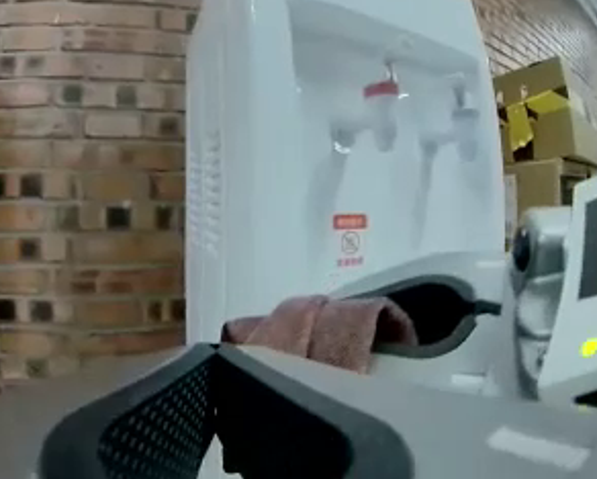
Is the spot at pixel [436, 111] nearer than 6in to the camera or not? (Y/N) N
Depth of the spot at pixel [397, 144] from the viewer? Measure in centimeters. Its depth is about 28.4cm.
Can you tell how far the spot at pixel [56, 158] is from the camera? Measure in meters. That's 0.425m.
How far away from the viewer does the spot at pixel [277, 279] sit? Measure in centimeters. Close to 20.0cm.
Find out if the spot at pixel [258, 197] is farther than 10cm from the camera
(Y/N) Y
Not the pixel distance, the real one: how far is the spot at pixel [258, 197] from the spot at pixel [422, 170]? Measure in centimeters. My estimate is 19.0cm.
